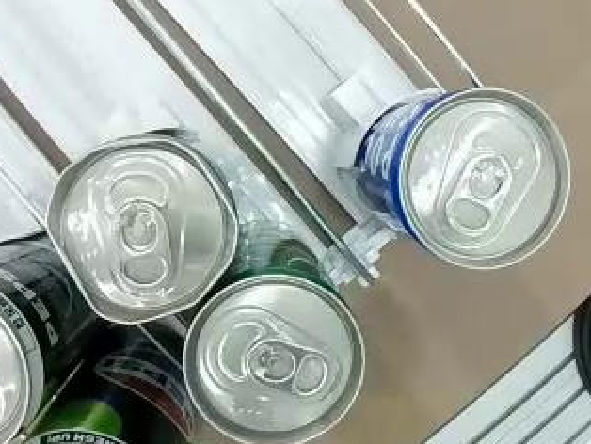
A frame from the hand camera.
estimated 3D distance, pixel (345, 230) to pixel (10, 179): 16 centimeters.
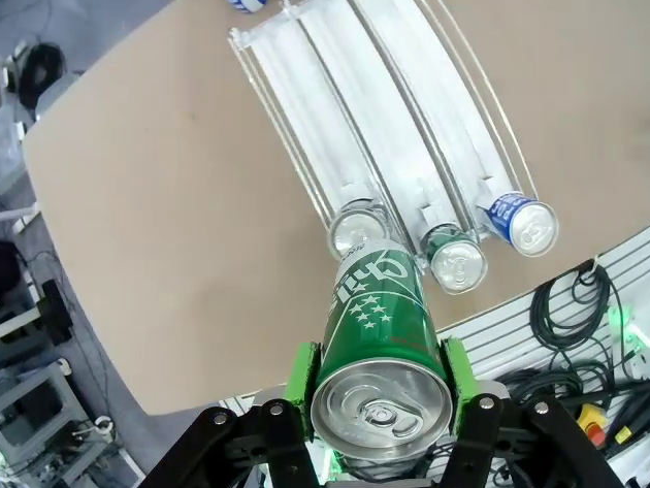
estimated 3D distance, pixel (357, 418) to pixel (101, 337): 64 centimeters.
